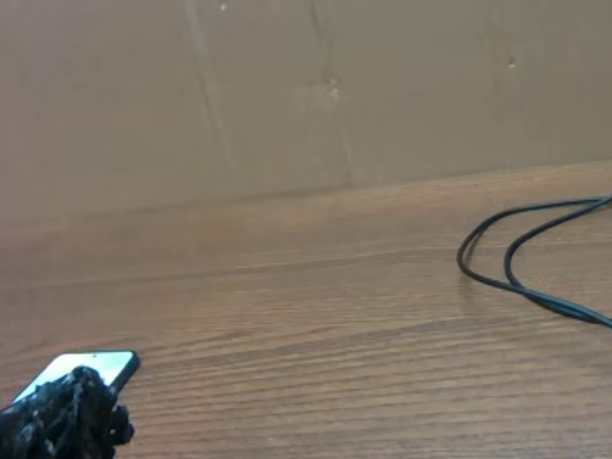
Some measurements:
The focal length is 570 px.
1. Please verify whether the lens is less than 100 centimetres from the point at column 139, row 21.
yes
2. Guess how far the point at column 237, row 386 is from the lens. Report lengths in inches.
Roughly 16.0 inches from the viewpoint.
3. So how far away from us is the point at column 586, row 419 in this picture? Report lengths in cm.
Approximately 29.5 centimetres.
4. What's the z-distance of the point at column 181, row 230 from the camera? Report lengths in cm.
The camera is 67.2 centimetres from the point at column 181, row 230.
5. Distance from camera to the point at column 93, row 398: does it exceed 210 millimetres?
no
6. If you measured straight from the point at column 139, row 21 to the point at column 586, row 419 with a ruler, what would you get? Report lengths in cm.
Just about 57.8 centimetres.
